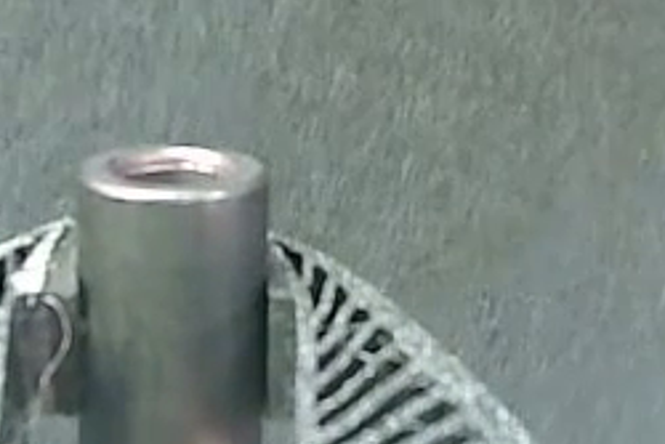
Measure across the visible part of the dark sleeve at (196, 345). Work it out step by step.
Real span ≈ 1.8 cm
Edges: (85, 341), (268, 348)
Apparent span = √((268 − 85)² + (348 − 341)²) = 183 px
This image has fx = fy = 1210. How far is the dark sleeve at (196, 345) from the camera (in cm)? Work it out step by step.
Distance from the camera = focal length × real span ÷ apparent span = 1210 × 1.8 ÷ 183 = 11.9 cm
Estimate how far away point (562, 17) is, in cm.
23.8
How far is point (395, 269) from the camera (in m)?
0.210
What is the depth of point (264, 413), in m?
0.125
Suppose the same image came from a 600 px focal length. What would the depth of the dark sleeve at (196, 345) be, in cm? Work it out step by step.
Distance from the camera = focal length × real span ÷ apparent span = 600 × 1.8 ÷ 183 = 5.9 cm
